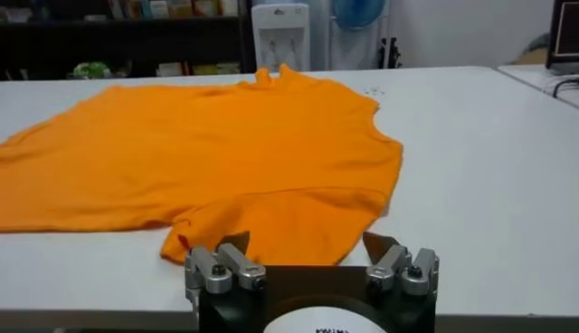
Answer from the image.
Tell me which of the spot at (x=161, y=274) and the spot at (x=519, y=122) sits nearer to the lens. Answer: spot at (x=161, y=274)
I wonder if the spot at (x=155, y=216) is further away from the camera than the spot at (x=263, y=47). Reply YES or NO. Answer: NO
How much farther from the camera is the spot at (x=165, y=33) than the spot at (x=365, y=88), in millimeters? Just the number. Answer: 1317
